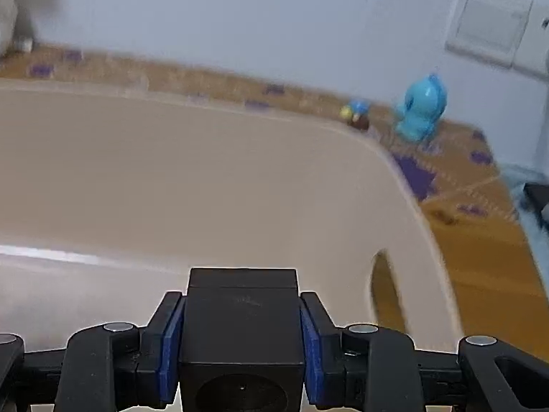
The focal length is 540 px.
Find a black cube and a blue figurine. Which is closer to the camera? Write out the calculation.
Black cube: at (243, 356), depth ≈ 11.3 cm
Blue figurine: at (423, 103), depth ≈ 53.1 cm
Depths: 11.3 < 53.1
Closer to the camera: black cube
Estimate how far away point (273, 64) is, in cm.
62.1
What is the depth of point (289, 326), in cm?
12.3
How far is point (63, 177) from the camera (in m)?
0.31
